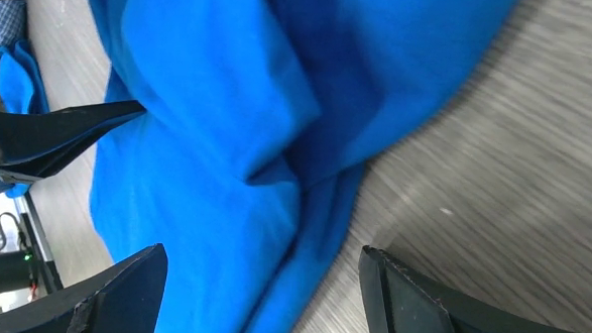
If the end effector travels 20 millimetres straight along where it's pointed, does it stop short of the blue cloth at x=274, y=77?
Yes
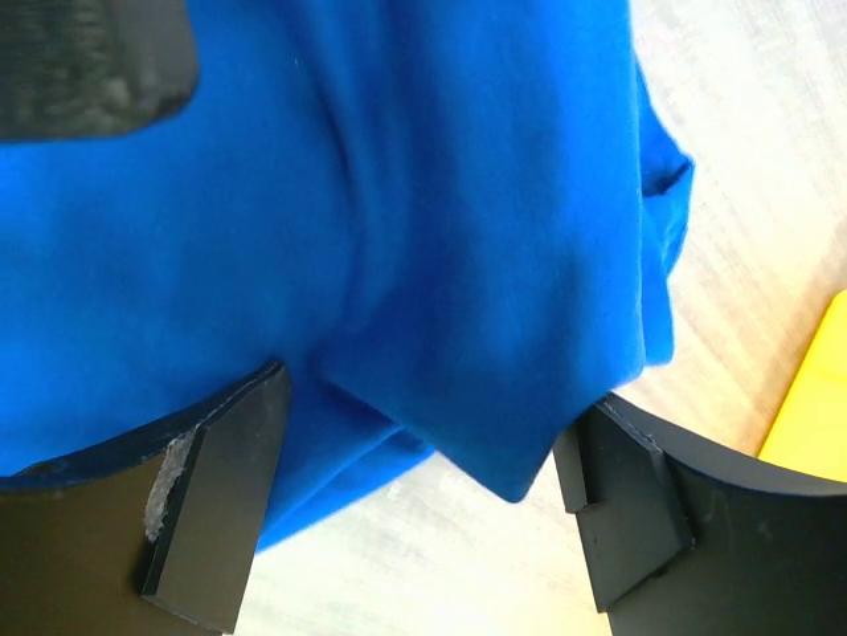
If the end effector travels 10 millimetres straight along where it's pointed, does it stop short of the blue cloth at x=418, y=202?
Yes
